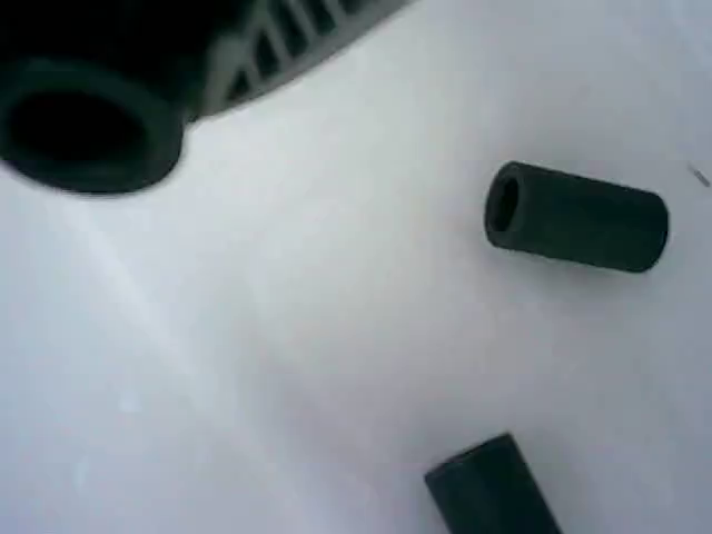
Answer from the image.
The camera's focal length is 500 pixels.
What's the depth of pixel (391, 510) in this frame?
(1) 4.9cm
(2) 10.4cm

2

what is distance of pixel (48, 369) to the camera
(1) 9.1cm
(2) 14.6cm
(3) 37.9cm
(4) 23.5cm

1

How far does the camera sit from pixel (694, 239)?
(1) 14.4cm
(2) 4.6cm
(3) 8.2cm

1

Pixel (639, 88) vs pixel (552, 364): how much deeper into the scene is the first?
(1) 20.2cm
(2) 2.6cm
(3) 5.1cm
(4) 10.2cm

2

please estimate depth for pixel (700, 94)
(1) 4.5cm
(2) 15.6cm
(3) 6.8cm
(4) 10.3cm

2

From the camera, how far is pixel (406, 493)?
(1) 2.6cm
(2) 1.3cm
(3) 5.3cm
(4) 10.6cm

4

